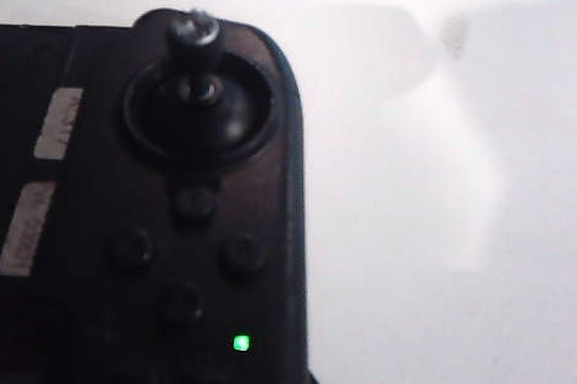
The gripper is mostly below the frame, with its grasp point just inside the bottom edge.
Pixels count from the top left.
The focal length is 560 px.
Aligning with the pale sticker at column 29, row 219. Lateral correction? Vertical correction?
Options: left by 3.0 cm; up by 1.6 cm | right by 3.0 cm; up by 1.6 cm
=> left by 3.0 cm; up by 1.6 cm
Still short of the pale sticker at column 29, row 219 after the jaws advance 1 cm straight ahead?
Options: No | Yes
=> Yes
